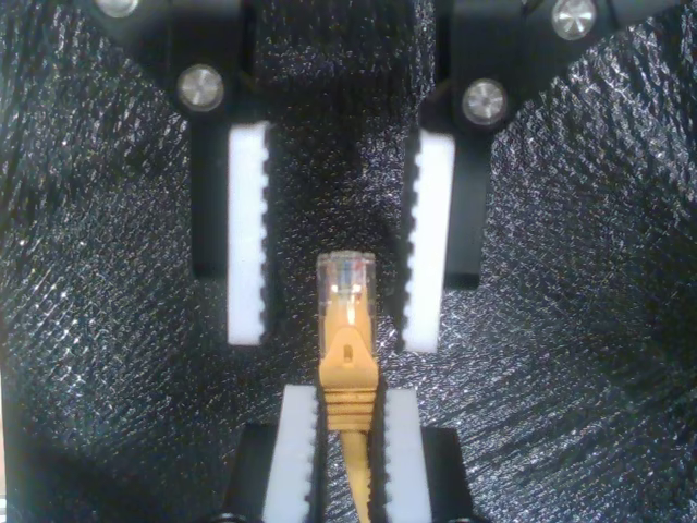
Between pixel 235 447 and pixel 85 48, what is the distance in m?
0.272

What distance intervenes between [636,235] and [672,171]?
0.047 meters

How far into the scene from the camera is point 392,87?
0.425 m

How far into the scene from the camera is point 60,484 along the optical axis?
1.431 ft

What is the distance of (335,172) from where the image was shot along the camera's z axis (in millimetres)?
427

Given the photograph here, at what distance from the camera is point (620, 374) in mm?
435

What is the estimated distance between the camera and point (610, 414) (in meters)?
0.434

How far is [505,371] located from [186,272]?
218mm

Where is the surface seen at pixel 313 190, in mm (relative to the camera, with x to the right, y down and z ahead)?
(-28, -45, 428)

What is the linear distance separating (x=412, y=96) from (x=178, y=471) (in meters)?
0.285

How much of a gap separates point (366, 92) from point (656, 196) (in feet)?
0.652

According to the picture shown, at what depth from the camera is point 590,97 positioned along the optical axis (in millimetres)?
426

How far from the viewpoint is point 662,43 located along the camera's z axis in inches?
16.74

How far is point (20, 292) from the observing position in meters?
0.435

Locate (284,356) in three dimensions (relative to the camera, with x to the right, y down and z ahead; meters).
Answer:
(-0.047, 0.064, 0.434)

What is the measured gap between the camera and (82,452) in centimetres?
43.6

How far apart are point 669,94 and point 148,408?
0.392m

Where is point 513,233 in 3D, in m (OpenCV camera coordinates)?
(0.102, -0.017, 0.432)
